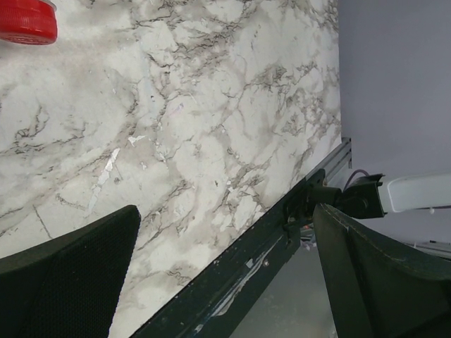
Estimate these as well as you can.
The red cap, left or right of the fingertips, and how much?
Left: 10.6 cm
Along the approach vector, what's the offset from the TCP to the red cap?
8.2 cm
